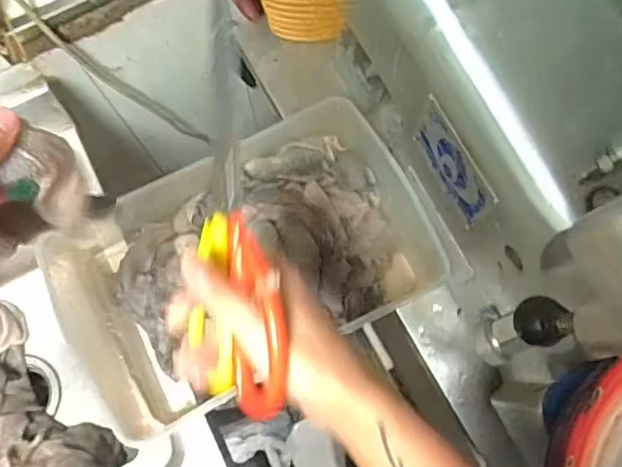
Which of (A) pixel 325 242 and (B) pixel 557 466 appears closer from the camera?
(B) pixel 557 466

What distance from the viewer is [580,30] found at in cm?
42.7

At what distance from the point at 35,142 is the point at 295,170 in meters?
0.36

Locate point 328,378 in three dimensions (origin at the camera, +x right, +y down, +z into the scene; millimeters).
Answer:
(10, 82, 329)

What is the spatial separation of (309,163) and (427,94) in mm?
223

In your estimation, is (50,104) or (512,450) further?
(50,104)

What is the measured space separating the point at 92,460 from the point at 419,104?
1.964 ft

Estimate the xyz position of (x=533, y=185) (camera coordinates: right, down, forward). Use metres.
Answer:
(0.154, -0.033, 0.403)

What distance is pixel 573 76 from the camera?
415mm

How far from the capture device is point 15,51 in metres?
0.62

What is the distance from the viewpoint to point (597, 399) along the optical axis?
447 millimetres

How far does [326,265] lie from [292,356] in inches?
10.61

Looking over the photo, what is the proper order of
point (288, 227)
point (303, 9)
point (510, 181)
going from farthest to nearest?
point (303, 9) > point (288, 227) > point (510, 181)

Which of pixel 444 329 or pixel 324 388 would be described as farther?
pixel 444 329

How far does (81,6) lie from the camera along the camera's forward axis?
0.64 meters

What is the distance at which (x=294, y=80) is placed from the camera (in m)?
0.75

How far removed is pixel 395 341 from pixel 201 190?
285mm

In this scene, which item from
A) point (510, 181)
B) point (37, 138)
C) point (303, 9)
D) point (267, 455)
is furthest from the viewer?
point (267, 455)

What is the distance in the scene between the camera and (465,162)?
46.1cm

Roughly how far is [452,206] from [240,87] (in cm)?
58.2

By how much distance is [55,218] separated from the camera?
0.36m

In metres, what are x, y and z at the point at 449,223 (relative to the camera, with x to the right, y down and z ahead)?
(0.133, -0.010, 0.559)

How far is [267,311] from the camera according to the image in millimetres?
315
